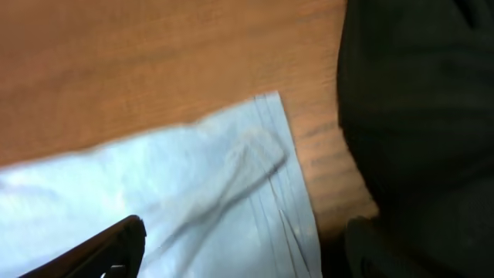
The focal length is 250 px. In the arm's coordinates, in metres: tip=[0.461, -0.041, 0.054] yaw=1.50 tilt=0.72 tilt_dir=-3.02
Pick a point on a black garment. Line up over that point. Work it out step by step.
Black garment: at (417, 115)
Going straight down, the gripper lands at: (261, 221)
Error right in the image ≈ 0.089 m
Error up in the image ≈ 0.057 m
Image right, in the arm's axes = (cos(yaw), sin(yaw)) = (cos(1.50), sin(1.50)) = (0.071, 0.997)
Image up, in the arm's axes = (-sin(yaw), cos(yaw)) = (-0.997, 0.071)
Move = error right × image right + error up × image up = 0.089 × (0.071, 0.997) + 0.057 × (-0.997, 0.071) = (-0.051, 0.093) m
New position = tip + move = (0.461, -0.041) + (-0.051, 0.093) = (0.410, 0.052) m
Distance to move = √((-0.051)² + 0.093²) = 0.106 m
Already lined up (within 0.02 m)? 0.106 ≥ 0.02, so no
